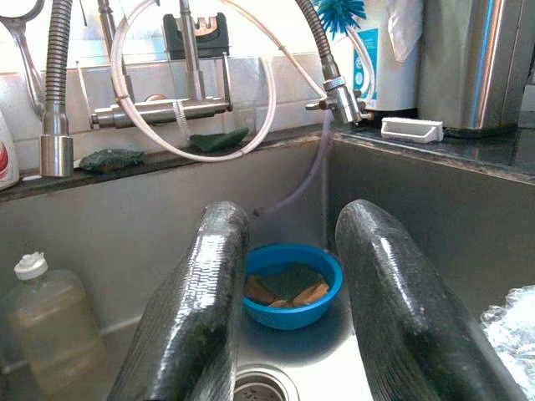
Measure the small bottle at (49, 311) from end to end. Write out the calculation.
Physical span ≈ 15.8 cm
Edges: (24, 256), (80, 377)
Apparent span = √((80 - 24)² + (377 - 256)²) = 133 px
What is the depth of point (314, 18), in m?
0.360
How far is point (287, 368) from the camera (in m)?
0.399
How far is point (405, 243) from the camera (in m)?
0.072
